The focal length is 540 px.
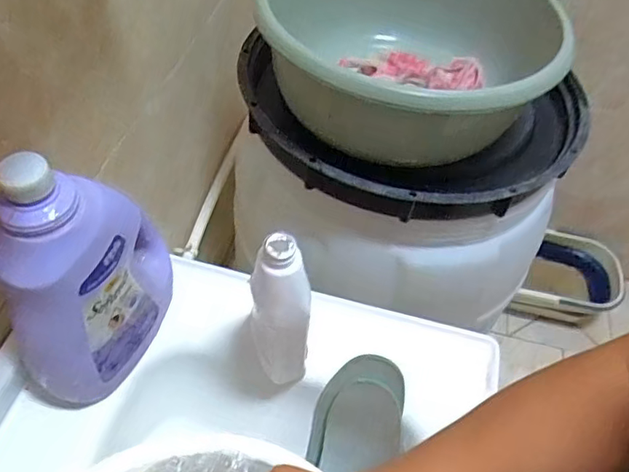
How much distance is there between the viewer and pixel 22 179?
36.7cm

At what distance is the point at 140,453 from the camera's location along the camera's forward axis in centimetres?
54.0

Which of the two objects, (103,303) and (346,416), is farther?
(346,416)

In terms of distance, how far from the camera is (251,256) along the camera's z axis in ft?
3.07

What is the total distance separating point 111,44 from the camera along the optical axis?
2.033ft

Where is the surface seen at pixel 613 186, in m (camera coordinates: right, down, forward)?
(0.824, -0.138, 1.486)

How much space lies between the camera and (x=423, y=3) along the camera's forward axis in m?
0.94

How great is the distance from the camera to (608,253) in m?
1.65

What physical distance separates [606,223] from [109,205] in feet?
5.03

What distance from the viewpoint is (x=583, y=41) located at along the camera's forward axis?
1.18 meters

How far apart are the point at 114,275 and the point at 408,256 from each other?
0.44 m

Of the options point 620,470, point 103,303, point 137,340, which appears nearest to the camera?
point 620,470

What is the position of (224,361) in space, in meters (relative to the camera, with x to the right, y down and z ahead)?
(-0.101, 0.141, 0.604)

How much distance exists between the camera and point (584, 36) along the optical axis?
116.7 cm

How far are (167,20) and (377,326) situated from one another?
49.6cm

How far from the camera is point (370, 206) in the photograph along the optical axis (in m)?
0.72

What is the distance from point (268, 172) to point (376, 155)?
17.1cm

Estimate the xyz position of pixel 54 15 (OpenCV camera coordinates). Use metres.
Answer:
(-0.244, -0.206, 0.505)

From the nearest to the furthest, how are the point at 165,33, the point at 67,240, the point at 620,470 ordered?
the point at 620,470 → the point at 67,240 → the point at 165,33

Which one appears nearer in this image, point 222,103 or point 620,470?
point 620,470

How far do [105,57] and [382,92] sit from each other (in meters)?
0.32

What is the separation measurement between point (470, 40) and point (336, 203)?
1.672 feet

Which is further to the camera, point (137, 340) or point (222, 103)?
point (222, 103)
